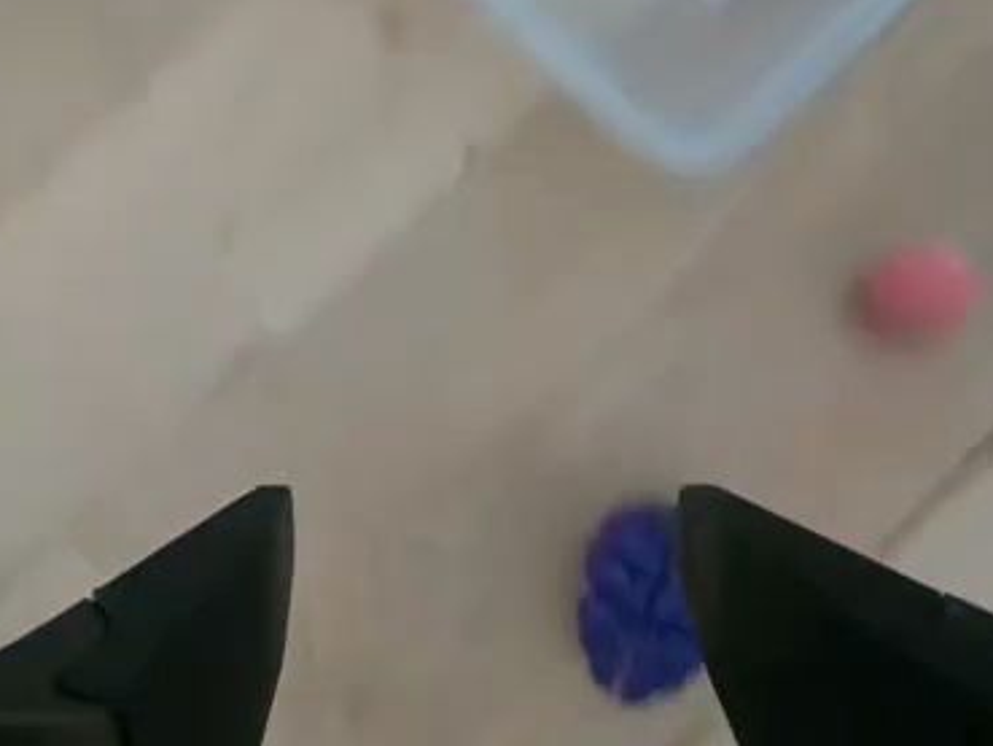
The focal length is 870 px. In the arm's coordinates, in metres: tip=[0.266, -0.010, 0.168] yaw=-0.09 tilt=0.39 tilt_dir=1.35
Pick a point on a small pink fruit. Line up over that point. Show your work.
Small pink fruit: pixel (918, 286)
Where the gripper would land: (418, 456)
Offset right in the image ≈ 0.157 m
Offset up in the image ≈ 0.053 m
Image right, in the arm's axes = (cos(yaw), sin(yaw)) = (cos(-0.09), sin(-0.09)) = (0.996, -0.090)
Image up, in the arm's axes = (-sin(yaw), cos(yaw)) = (0.090, 0.996)
Move = offset right * image right + offset up * image up = 0.157 * (0.996, -0.090) + 0.053 * (0.090, 0.996) = (0.161, 0.039) m
New position = tip + move = (0.266, -0.010) + (0.161, 0.039) = (0.427, 0.029) m
Length of the move = sqrt(0.161^2 + 0.039^2) = 0.166 m
Already lined up (within 0.02 m)? 0.166 >= 0.02, so no
